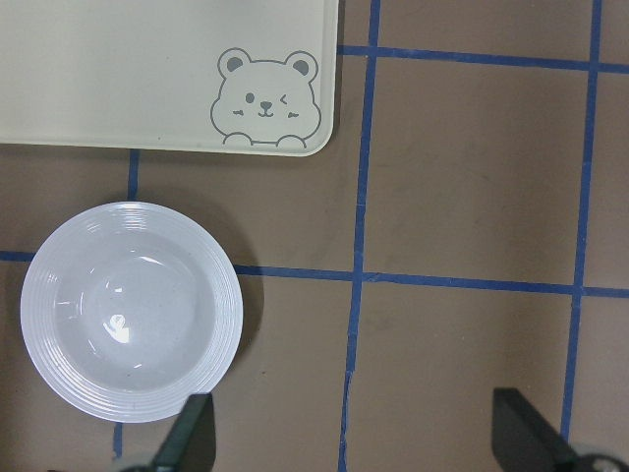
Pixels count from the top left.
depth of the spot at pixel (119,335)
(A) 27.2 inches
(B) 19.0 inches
(B)
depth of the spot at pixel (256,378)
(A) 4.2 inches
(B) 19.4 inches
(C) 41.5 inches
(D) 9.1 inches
(B)
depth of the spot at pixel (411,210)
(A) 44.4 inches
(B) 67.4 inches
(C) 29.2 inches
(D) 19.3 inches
(D)
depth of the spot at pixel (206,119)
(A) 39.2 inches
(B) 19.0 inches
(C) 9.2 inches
(B)
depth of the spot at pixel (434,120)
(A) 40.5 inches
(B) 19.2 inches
(B)
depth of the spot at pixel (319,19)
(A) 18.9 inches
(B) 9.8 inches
(A)
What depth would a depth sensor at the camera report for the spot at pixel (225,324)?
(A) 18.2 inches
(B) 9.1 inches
(A)
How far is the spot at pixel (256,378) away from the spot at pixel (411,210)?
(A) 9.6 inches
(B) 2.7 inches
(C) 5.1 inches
(A)
